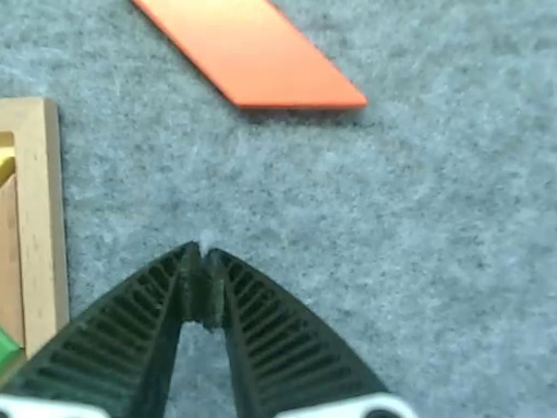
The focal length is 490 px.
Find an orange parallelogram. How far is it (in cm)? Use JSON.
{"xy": [240, 38], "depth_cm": 13.1}
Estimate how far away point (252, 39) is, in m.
0.130
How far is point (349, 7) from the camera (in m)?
0.137
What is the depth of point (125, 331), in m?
0.094
